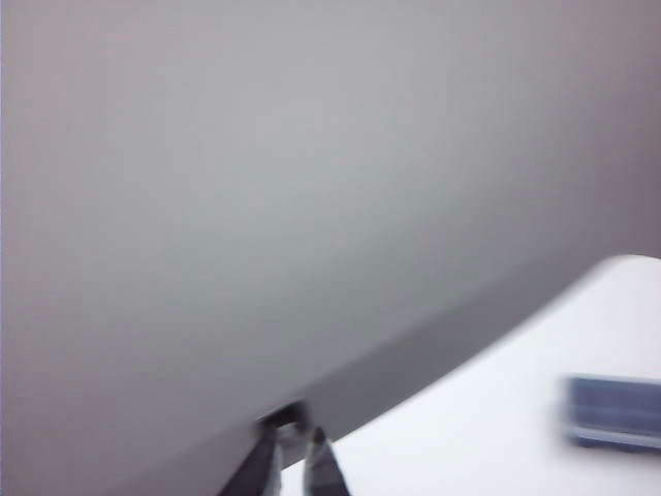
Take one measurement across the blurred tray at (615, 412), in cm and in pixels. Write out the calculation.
Real size ≈ 6.3 cm
Edge pixels: (611, 446), (615, 378)
Size in the image = √((615 - 611)² + (446 - 378)²) = 68 px
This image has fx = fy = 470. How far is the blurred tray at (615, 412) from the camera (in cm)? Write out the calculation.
Depth = focal length · real size / size in the image = 470 · 6.3 / 68 = 43.5 cm
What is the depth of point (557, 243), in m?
1.003
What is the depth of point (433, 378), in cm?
101.8
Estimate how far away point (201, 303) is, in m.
0.731
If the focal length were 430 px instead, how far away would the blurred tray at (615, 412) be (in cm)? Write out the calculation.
Depth = focal length · real size / size in the image = 430 · 6.3 / 68 = 39.8 cm
